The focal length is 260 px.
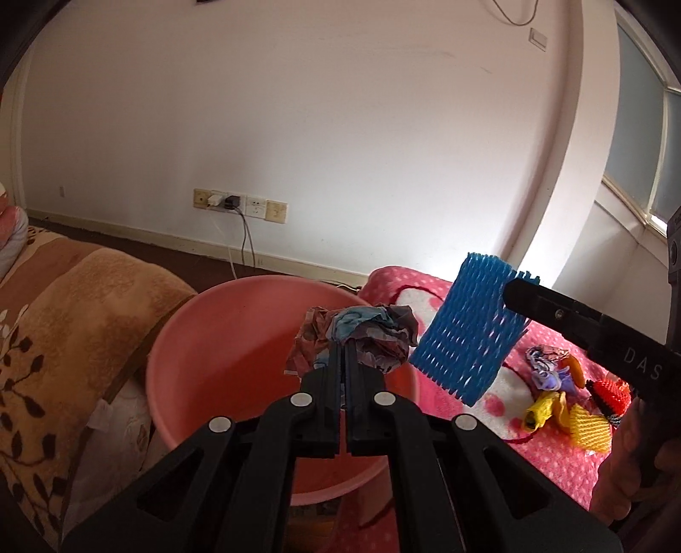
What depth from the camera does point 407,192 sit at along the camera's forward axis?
3.002ft

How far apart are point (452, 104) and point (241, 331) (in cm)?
94.2

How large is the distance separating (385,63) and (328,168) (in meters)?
0.45

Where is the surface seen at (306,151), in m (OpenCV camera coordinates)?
(-0.125, -0.465, 0.854)

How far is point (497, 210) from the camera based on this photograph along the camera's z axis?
2.981ft

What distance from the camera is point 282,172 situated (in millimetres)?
902

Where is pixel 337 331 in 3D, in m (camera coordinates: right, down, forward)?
(-0.002, 0.025, 0.128)

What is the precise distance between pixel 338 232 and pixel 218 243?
0.55m

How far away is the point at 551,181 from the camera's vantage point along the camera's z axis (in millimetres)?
723

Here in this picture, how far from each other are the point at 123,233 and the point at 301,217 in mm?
1057

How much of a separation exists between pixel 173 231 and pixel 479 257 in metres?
1.30

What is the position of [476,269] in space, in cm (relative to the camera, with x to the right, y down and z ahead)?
(8.7, -0.8, 15.4)

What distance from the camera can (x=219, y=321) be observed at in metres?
0.25

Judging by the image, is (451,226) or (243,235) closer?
(451,226)

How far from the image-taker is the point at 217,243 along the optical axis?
1.09 meters

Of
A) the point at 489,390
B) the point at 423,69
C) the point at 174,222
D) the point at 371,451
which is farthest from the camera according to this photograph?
the point at 174,222

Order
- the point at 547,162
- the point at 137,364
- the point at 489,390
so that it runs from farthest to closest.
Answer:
the point at 547,162
the point at 489,390
the point at 137,364

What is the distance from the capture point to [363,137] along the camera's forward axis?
81.4cm

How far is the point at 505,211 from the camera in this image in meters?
0.91

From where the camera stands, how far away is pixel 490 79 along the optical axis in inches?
24.28

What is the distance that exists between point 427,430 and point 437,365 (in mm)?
86

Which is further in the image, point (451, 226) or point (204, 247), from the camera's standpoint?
point (204, 247)
